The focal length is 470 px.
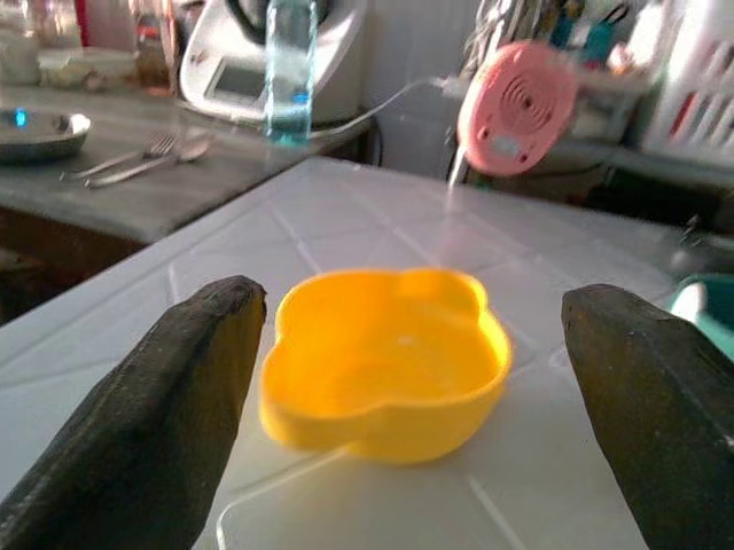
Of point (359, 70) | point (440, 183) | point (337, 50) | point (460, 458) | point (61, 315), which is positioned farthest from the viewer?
point (359, 70)

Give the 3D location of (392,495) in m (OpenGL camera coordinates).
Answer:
(0.011, -0.098, -0.200)

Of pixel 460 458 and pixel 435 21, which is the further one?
pixel 435 21

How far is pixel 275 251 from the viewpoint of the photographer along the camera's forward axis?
1.298 ft

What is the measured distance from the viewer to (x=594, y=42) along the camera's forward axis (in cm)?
72.4

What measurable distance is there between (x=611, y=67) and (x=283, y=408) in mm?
738

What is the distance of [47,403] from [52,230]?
0.979 ft

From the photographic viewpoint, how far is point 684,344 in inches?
2.75

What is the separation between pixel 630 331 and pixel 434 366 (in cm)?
18.4

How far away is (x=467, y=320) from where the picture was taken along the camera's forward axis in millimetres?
253

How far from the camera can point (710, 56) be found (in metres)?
0.52

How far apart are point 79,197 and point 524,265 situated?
1.412ft

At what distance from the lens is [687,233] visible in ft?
1.48

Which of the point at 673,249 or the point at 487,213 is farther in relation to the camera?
the point at 487,213

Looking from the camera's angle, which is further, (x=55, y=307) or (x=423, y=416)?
(x=55, y=307)

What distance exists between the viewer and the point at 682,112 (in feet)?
1.79

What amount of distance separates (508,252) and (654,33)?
15.86 inches

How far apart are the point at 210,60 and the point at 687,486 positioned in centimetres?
89.8

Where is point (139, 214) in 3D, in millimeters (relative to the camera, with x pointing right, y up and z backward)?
(-210, 49, -428)

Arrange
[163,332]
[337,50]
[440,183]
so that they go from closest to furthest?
[163,332]
[440,183]
[337,50]

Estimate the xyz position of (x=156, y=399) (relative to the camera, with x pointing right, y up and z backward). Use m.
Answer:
(-0.027, -0.017, -0.059)

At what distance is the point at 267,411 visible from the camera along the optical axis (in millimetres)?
161

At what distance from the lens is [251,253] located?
15.19 inches
